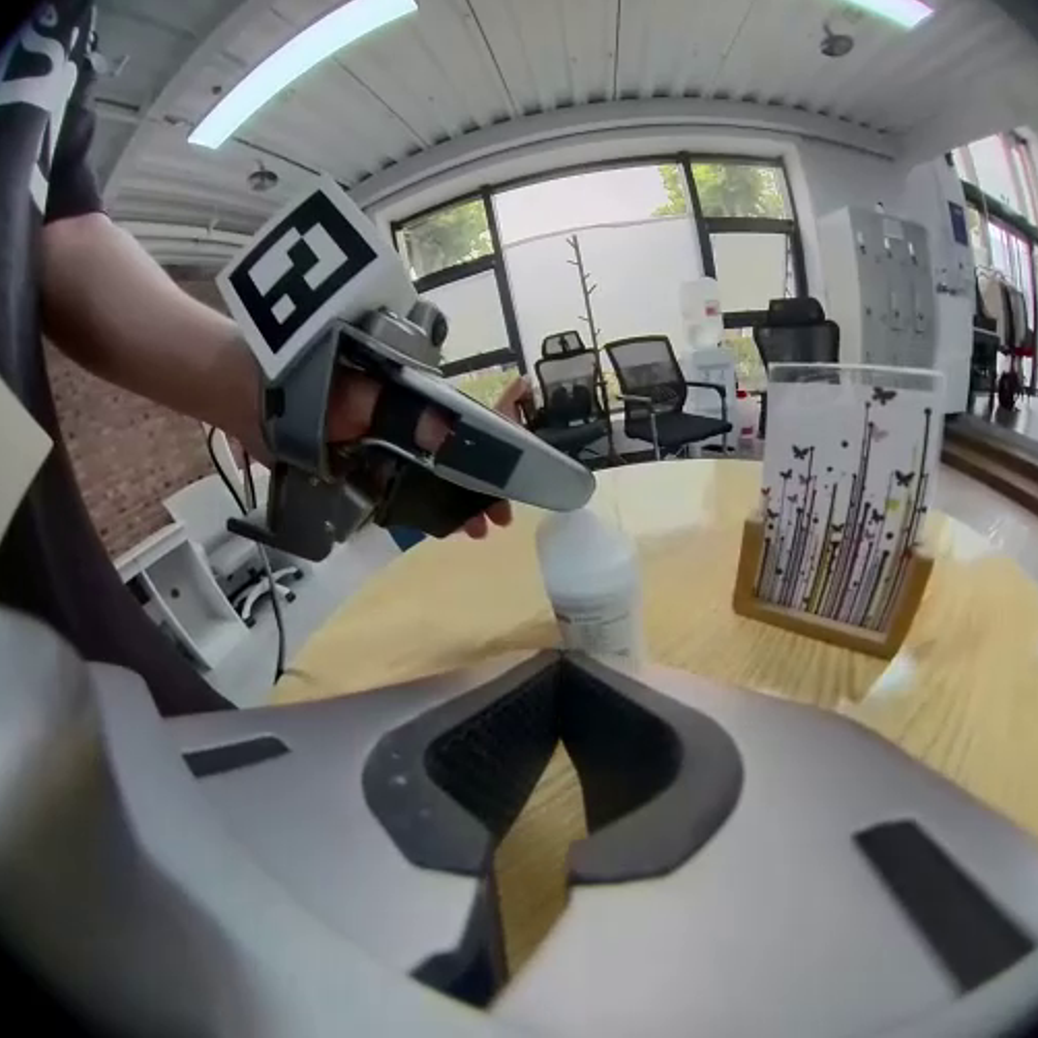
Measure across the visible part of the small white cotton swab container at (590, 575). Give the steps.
True size ≈ 4.0 cm
Edges: (546, 591), (639, 582)
Size in pixels = √((639 - 546)² + (591 - 582)²) = 93 px
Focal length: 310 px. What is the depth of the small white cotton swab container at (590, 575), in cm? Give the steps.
Distance = focal length × true size / size in pixels = 310 × 4.0 / 93 = 13.3 cm
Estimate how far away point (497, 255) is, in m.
2.247
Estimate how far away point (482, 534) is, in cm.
18.2
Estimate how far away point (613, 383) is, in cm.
244.5
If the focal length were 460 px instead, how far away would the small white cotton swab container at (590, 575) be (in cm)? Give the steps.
Distance = focal length × true size / size in pixels = 460 × 4.0 / 93 = 19.8 cm
